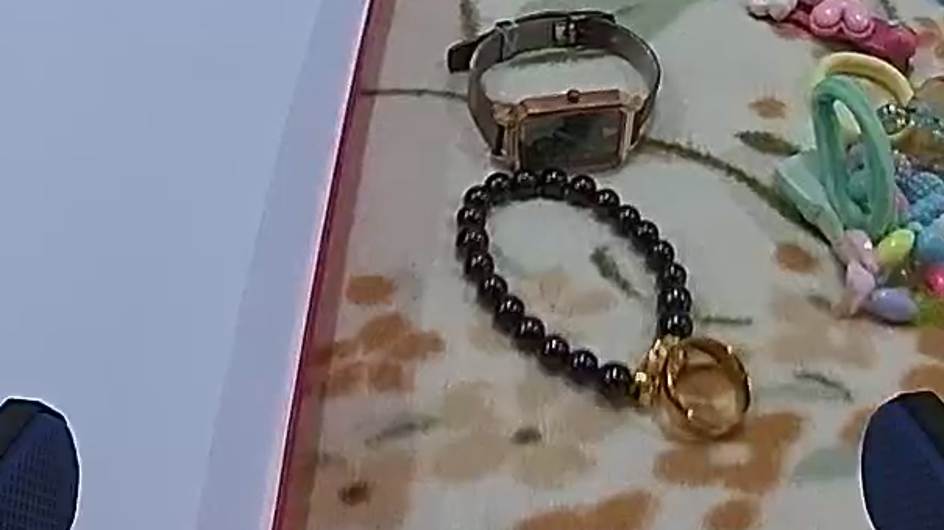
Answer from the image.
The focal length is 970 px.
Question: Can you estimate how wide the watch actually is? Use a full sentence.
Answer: Edge to edge, the watch spans 5.5 cm.

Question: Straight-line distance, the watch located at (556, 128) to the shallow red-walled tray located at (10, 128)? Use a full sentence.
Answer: The vector from the watch located at (556, 128) to the shallow red-walled tray located at (10, 128) has a length of 15.6 cm.

